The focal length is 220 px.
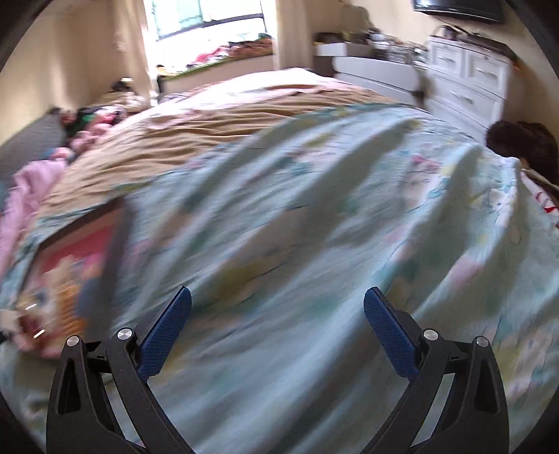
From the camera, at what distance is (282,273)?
0.540 feet

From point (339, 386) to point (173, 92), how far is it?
2.970m

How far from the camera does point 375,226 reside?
0.588ft

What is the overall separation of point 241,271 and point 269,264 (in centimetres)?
2.3

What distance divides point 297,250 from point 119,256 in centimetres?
20.0

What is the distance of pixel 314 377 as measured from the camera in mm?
93

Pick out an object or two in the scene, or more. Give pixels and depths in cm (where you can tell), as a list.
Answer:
- tan blanket [209, 118]: 52.9 cm
- white dresser [468, 80]
- bright window [209, 21]

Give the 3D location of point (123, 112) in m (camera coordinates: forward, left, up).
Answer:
(1.474, 1.522, 1.162)

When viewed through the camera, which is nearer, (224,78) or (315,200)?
(315,200)

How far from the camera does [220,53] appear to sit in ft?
6.635

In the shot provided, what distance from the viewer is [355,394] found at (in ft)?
0.290

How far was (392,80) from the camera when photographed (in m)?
1.049

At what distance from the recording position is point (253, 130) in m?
0.392

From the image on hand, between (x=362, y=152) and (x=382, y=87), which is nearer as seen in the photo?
(x=362, y=152)

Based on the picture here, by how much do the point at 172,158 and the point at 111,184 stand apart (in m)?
0.175

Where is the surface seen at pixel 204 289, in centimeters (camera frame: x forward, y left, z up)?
(15.2, 5.5, -4.5)

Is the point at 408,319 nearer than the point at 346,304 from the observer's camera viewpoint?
Yes

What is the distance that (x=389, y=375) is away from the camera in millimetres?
91
